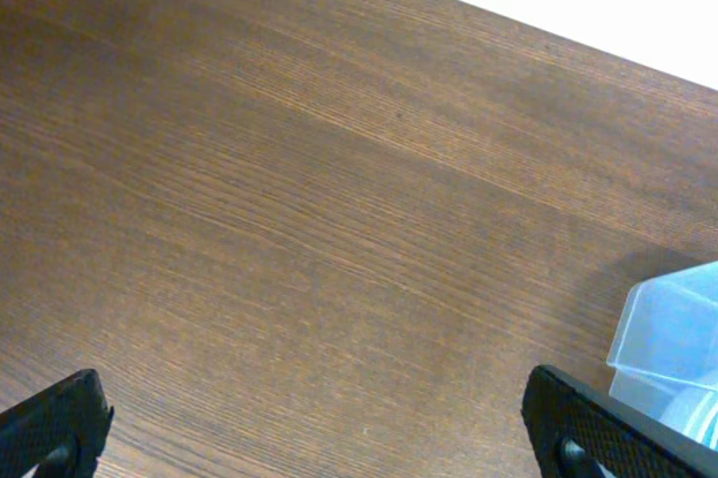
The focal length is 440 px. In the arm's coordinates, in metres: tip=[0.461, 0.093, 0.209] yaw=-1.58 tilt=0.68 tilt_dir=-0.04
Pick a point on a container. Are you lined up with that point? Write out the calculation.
Container: pixel (679, 352)
Spot straight below the gripper: (311, 354)
Offset right in the image ≈ 0.259 m
Offset up in the image ≈ 0.002 m
Image right, in the arm's axes = (cos(yaw), sin(yaw)) = (cos(-1.58), sin(-1.58)) = (-0.009, -1.000)
Image up, in the arm's axes = (-sin(yaw), cos(yaw)) = (1.000, -0.009)
Move = offset right × image right + offset up × image up = 0.259 × (-0.009, -1.000) + 0.002 × (1.000, -0.009) = (0.000, -0.259) m
Target = tip + move = (0.461, 0.093) + (0.000, -0.259) = (0.461, -0.166) m
Distance to move = √(0.000² + (-0.259)²) = 0.259 m
Lined up (within 0.02 m)? 0.259 ≥ 0.02, so no
